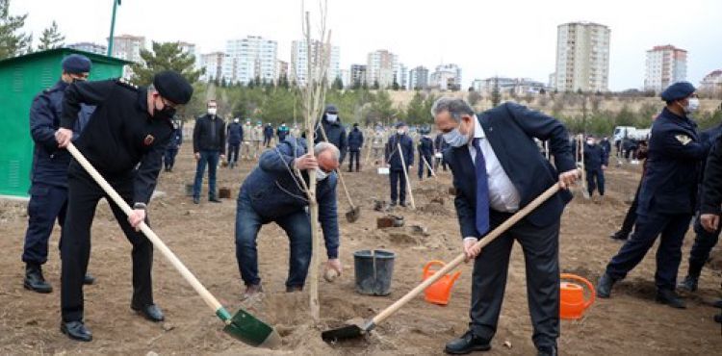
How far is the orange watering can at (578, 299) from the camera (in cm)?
503.5
